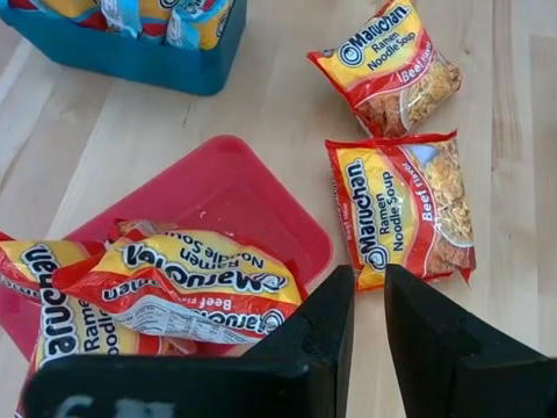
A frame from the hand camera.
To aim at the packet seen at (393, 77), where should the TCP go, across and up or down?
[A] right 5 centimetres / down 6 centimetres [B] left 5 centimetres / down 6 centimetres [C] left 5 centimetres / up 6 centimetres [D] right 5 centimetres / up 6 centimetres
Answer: D
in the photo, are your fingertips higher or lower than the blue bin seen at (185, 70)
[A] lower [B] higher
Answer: A
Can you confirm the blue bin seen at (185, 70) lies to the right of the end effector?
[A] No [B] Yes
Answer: A
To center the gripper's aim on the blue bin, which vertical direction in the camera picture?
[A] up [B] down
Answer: A
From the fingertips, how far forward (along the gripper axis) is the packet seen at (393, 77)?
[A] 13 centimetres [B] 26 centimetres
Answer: B
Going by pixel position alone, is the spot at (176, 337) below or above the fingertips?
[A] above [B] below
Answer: B
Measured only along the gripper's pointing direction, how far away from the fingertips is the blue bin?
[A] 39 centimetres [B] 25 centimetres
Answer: B
